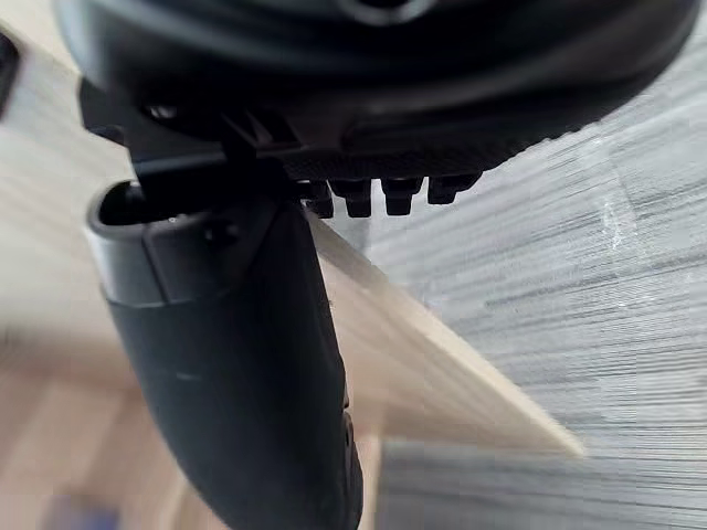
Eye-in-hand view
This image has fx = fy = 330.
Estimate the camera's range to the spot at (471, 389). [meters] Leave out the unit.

0.214

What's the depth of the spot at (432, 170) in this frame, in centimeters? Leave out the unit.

7.4

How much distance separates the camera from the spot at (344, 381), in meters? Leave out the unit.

0.083

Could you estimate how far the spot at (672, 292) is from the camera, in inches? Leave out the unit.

22.7

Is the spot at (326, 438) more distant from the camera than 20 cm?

No.

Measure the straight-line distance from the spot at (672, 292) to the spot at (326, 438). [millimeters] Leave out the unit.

745

